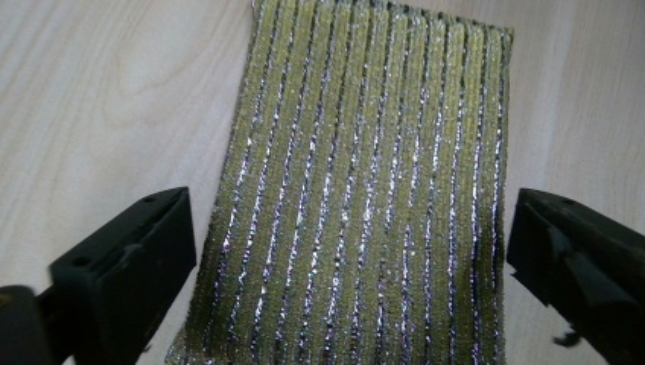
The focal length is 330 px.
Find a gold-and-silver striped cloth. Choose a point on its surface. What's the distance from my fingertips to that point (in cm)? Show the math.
Where the fingertips would meet: at (350, 204), depth: about 11.4 cm
Gold-and-silver striped cloth: at (350, 277), depth: about 9.1 cm
Ahead = object depth - fingertip depth = 9.1 - 11.4 = -2.3 cm
Right of the fingertips: about -0.2 cm
Down from the fingertips: about 1.9 cm
Total distance = sqrt(ahead^2 + right^2 + down^2) = sqrt((-2.3)^2 + (-0.2)^2 + 1.9^2) = 3.0 cm
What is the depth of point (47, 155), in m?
0.11
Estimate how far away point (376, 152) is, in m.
0.10
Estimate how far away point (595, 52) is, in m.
0.12
